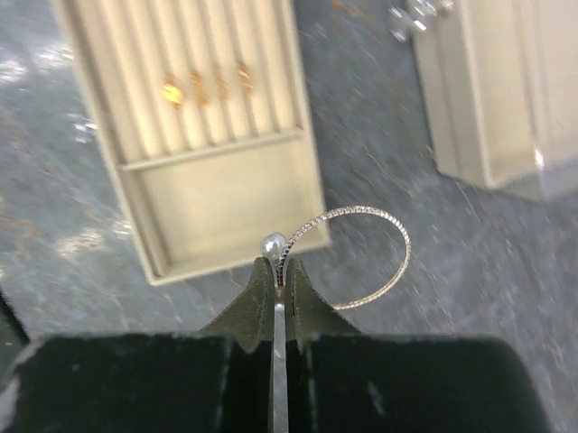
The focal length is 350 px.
Q1. which one is more distant the point at column 254, row 40 or the point at column 223, row 284
A1. the point at column 223, row 284

Q2. Estimate how far from the lens the point at column 193, row 223 is. [inches]
A2. around 10.6 in

Q3. The point at column 62, row 238 and the point at column 223, row 284: distance? [inches]
A3. around 4.9 in

Q4. From the camera, how far is the point at column 62, row 238? [inches]
A4. around 10.2 in

Q5. how about the point at column 454, row 94, is it farther than 5 in from the camera
A5. yes

